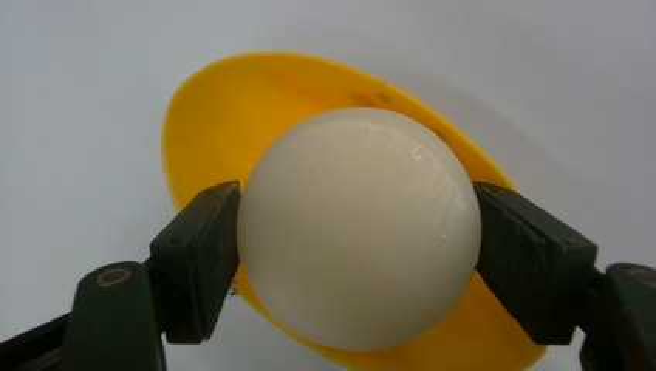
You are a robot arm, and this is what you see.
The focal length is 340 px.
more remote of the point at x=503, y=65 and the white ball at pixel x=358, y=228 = The point at x=503, y=65
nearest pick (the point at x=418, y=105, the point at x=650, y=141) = The point at x=418, y=105
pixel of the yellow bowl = x=225, y=122
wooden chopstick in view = No
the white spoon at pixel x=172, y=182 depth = Not in the image
